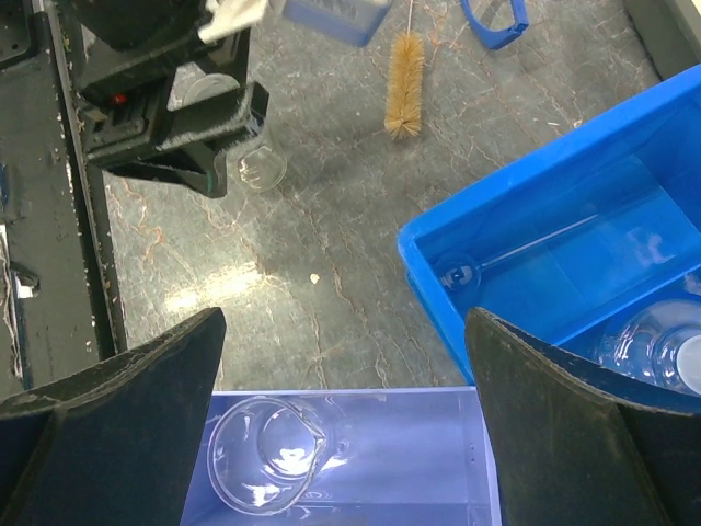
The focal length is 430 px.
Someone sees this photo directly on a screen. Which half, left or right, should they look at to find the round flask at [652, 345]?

right

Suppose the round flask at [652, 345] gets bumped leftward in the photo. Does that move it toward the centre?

yes

